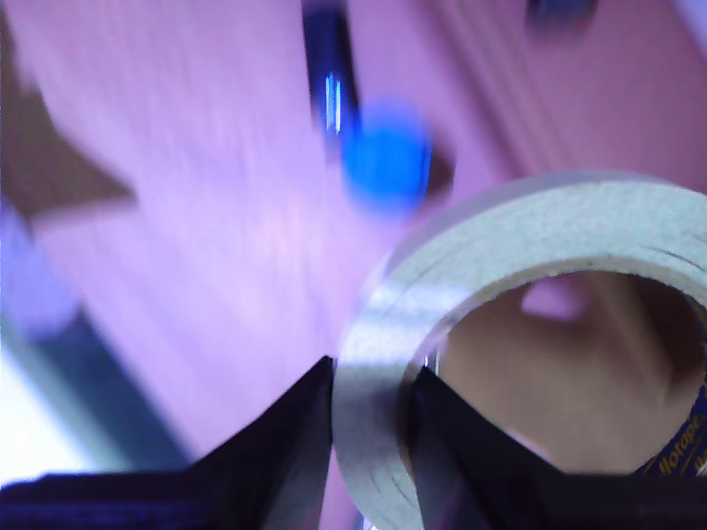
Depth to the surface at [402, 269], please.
approx. 106 millimetres

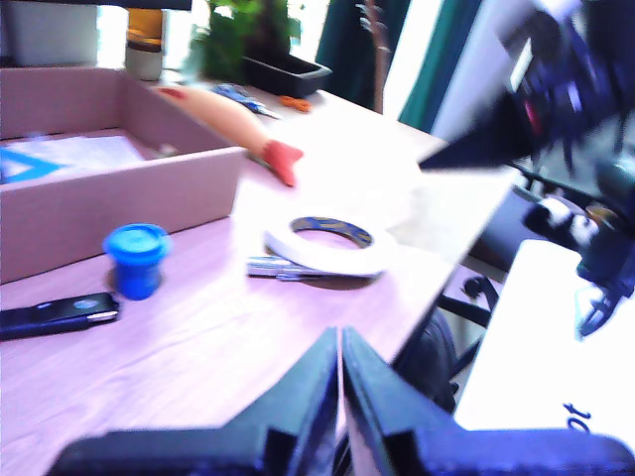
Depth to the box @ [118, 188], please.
approx. 309 millimetres

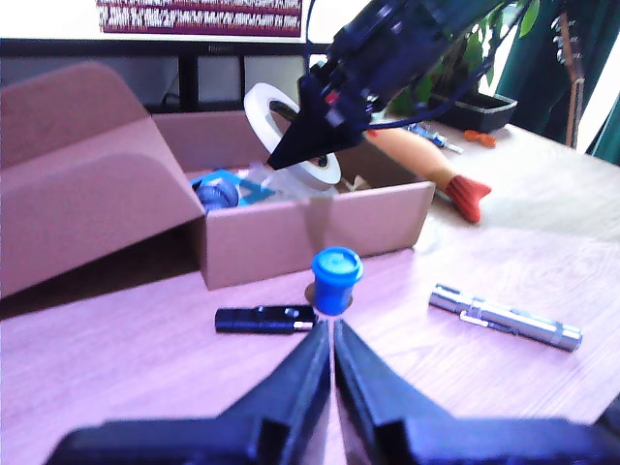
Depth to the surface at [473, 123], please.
approx. 749 millimetres

